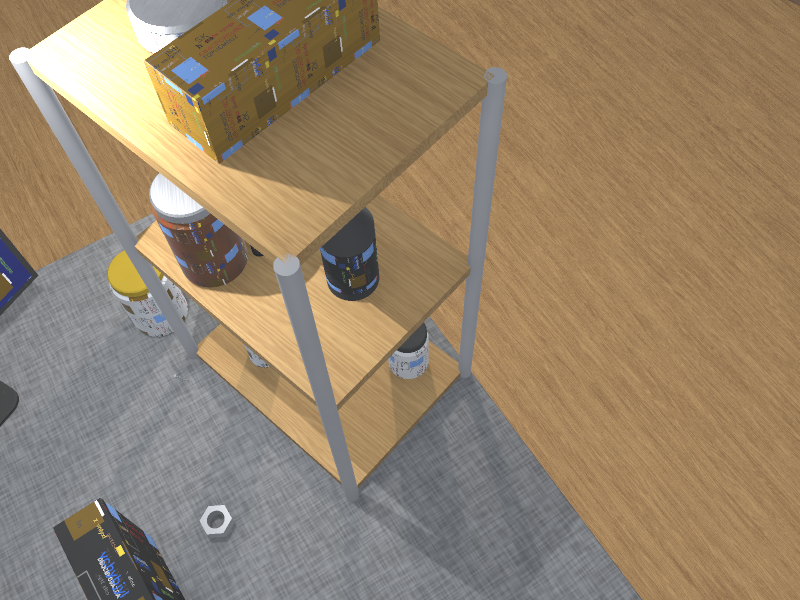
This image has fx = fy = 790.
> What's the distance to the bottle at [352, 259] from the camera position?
83.4 cm.
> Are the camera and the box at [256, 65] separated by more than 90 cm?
Nope.
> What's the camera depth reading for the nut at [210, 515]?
109.3 cm.
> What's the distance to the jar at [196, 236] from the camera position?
82.9 cm.
